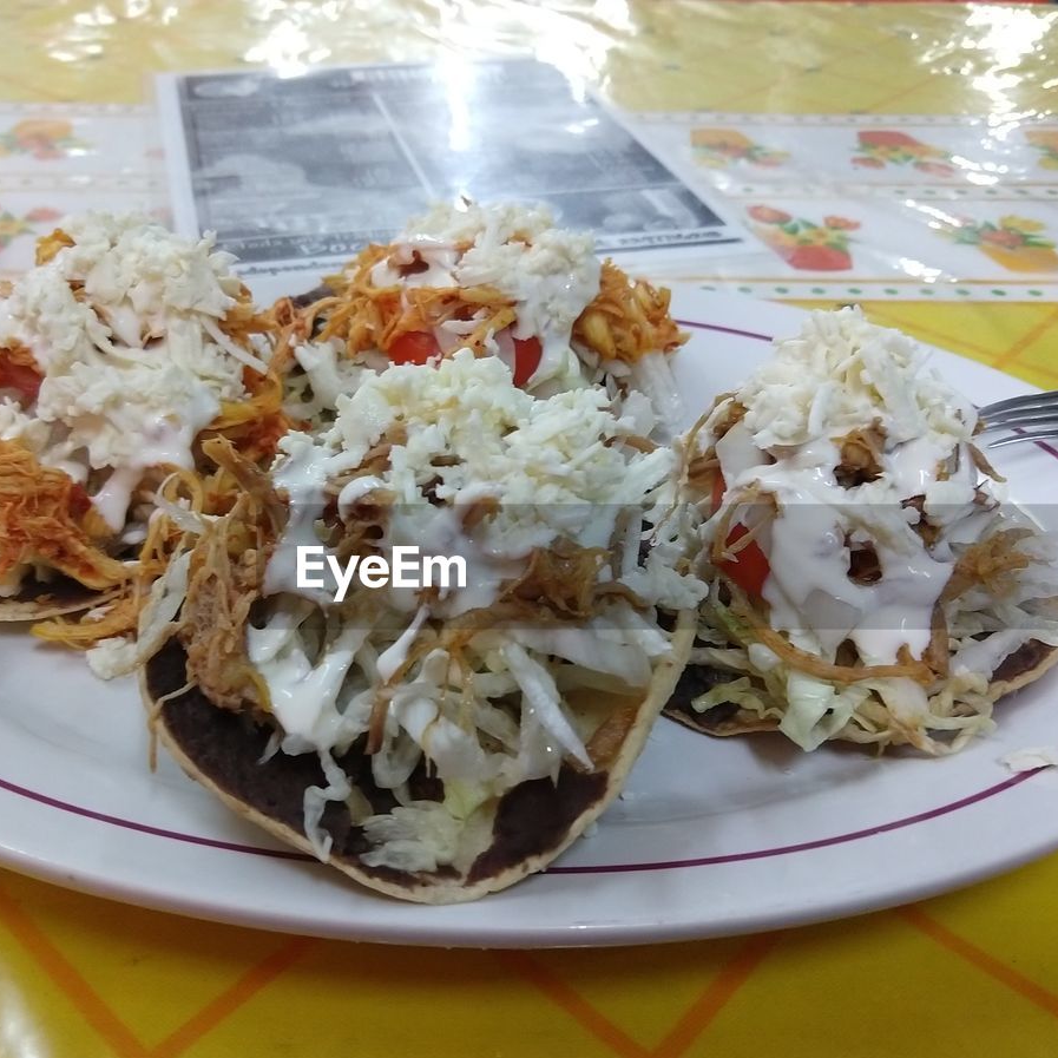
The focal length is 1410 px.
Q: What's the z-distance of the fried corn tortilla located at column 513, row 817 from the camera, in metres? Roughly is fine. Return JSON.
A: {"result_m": 0.28}
